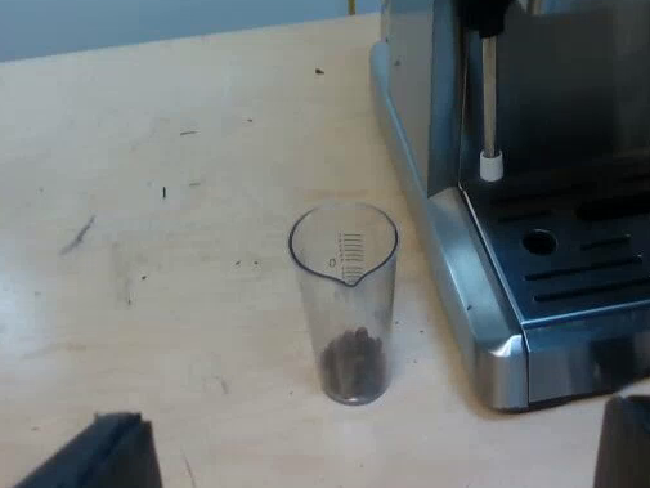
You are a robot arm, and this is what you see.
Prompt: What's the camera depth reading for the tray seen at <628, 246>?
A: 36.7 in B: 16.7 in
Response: B

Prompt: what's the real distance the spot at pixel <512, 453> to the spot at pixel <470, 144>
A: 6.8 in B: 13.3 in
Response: A

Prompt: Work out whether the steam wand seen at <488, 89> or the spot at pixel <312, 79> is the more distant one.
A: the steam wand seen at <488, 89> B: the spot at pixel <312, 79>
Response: B

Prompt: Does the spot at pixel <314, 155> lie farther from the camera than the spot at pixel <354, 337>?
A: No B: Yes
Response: B

